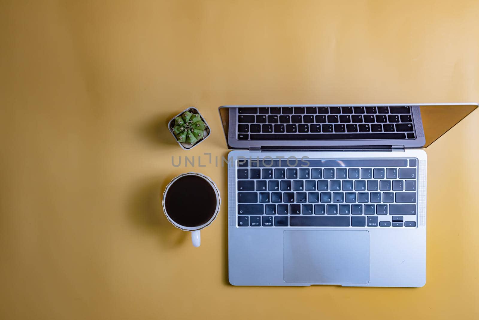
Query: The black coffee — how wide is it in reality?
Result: 76 mm.
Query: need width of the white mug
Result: 83 mm.
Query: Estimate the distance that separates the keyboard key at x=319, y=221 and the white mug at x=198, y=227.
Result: 183 mm.
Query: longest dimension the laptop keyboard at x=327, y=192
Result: 272 mm.
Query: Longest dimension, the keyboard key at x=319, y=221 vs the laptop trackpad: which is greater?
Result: The laptop trackpad.
